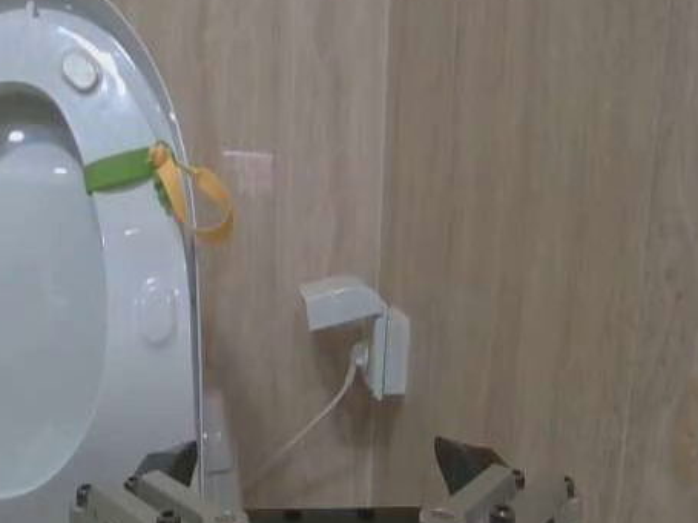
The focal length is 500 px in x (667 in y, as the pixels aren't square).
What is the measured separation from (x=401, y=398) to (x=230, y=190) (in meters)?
0.366

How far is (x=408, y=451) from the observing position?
73.3 centimetres

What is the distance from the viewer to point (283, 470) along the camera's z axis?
810 millimetres

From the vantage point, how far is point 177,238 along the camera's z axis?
45.9 centimetres

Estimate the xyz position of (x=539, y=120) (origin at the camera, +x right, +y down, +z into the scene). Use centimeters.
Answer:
(17.1, -9.5, 47.9)

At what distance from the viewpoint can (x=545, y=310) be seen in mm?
457

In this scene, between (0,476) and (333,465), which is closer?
(0,476)

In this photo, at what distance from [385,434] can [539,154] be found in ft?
1.512

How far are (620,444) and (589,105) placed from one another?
19.6 cm

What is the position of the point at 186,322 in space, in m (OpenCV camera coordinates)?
(-0.146, 0.041, 0.430)

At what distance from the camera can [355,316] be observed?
28.18 inches

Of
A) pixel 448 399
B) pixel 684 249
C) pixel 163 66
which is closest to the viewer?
pixel 684 249

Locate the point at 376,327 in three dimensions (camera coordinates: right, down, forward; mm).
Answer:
(38, 73, 729)

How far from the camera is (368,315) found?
28.41 inches

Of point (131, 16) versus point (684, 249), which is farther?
point (131, 16)

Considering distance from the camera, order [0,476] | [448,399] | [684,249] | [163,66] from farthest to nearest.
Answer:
1. [163,66]
2. [448,399]
3. [0,476]
4. [684,249]

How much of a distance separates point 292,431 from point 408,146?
39.1 centimetres

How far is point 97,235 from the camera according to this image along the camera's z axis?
1.620 ft

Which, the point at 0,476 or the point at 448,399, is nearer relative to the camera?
the point at 0,476

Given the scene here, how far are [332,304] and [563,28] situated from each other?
38.4 centimetres

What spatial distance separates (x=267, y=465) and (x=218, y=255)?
0.900 feet

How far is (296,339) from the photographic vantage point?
2.708ft

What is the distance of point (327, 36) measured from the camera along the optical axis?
84.1 centimetres
